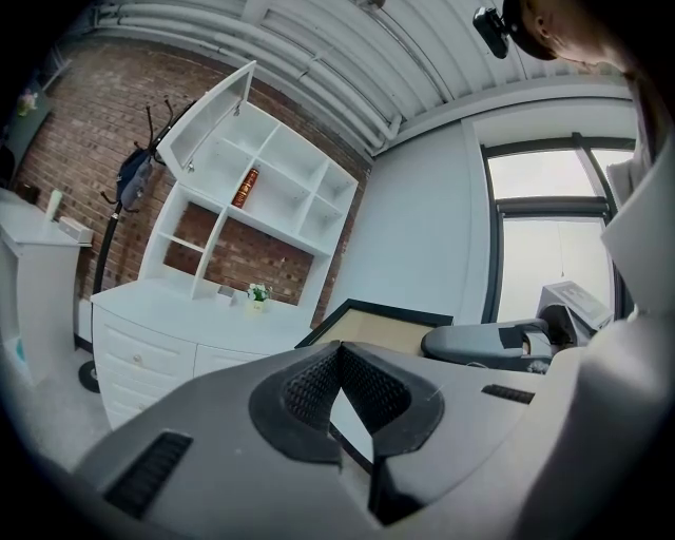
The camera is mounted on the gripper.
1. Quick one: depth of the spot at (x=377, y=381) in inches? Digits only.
2.9
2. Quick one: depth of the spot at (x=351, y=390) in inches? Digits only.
3.6
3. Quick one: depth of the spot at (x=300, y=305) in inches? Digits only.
48.0
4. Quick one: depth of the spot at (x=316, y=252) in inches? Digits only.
46.1
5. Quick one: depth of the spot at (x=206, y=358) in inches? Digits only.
15.7
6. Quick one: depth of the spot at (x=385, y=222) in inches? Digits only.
51.9
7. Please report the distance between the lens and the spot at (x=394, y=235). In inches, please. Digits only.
47.2
